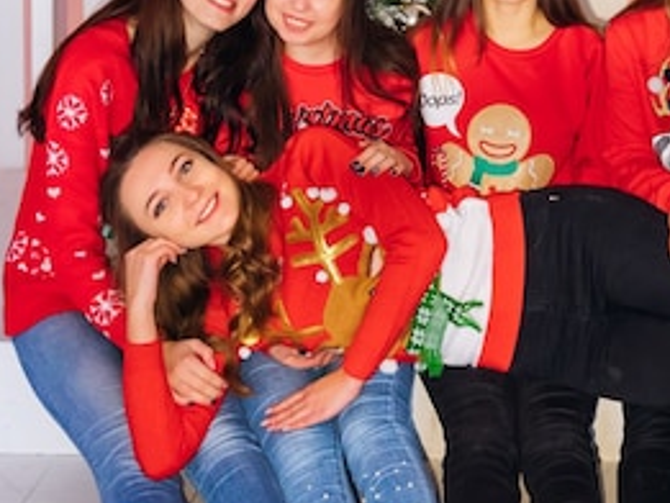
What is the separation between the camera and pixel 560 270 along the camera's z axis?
2936 mm

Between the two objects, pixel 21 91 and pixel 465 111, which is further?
pixel 21 91

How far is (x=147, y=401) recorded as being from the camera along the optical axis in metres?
2.86

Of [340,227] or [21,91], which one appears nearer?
[340,227]

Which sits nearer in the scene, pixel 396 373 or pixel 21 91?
pixel 396 373

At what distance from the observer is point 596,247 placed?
2.93 m

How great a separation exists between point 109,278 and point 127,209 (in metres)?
0.16

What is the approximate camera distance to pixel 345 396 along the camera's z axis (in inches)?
115

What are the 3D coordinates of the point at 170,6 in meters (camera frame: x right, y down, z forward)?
(-0.26, -0.39, 3.21)

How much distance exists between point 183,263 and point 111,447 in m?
0.29

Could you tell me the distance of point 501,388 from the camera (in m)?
3.02

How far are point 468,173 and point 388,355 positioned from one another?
45 centimetres

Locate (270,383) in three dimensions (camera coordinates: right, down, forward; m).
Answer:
(-0.10, 0.20, 3.03)

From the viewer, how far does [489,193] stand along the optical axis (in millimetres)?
3082

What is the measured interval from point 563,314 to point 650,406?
8.7 inches

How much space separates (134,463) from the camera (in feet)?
9.60

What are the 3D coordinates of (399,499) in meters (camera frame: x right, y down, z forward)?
(0.09, 0.35, 2.82)

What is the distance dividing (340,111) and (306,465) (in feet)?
2.12

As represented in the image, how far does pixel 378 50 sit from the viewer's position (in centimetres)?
329

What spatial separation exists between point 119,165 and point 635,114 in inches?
32.2

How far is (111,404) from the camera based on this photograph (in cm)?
301
